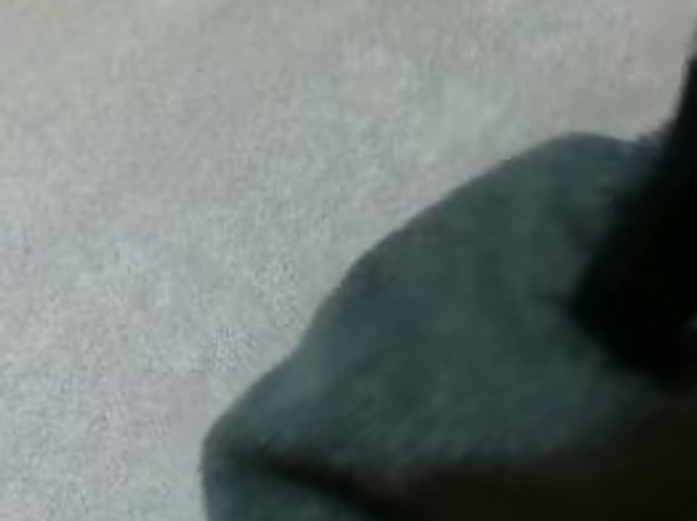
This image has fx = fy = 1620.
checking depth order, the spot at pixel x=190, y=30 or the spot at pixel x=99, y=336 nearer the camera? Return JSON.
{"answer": "spot at pixel x=99, y=336"}

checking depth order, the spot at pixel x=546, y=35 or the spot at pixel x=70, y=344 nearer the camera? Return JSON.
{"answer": "spot at pixel x=70, y=344"}

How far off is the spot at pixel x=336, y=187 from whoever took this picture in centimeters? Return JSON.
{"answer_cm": 57.5}

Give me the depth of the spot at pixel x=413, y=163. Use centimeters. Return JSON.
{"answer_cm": 58.1}

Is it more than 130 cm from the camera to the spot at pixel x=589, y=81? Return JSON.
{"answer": false}

